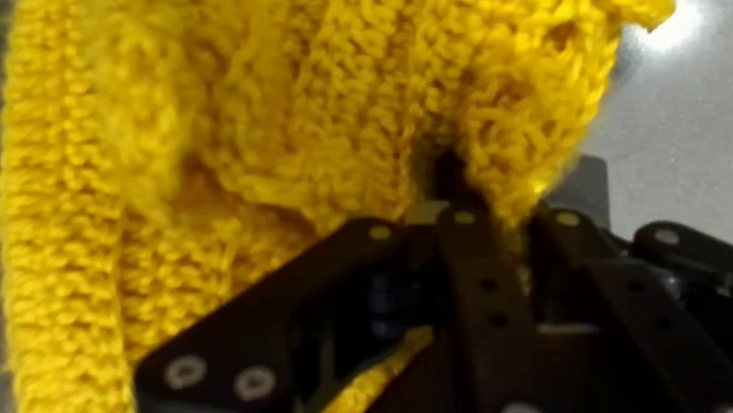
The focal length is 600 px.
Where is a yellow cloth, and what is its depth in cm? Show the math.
Location: (338, 6)
Opposite edges: (1, 133), (582, 133)
Size in pixels = 582 - 1 = 581 px
Physical size ≈ 14.6 cm
Depth = focal length * physical size / size in pixels = 600 * 14.6 / 581 = 15.1 cm
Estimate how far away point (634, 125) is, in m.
0.192
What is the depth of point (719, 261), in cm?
11.3
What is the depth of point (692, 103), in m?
0.194
